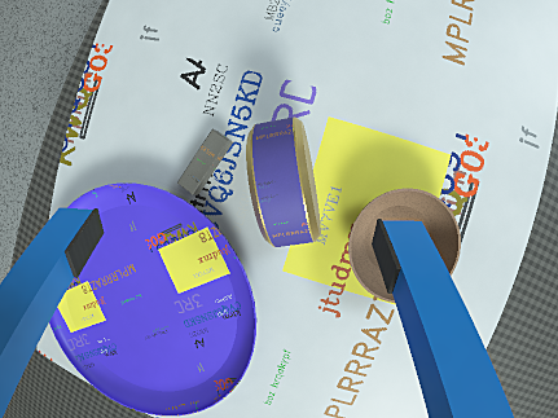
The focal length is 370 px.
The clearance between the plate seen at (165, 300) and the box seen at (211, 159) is 0.007m.
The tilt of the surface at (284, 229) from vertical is 48 deg.
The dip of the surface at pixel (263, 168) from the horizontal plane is 12 deg.
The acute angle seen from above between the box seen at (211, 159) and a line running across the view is 55 deg.
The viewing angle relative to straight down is 9 deg.
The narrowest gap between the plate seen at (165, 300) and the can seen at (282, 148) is 0.035m.
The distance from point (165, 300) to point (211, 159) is 0.133m.
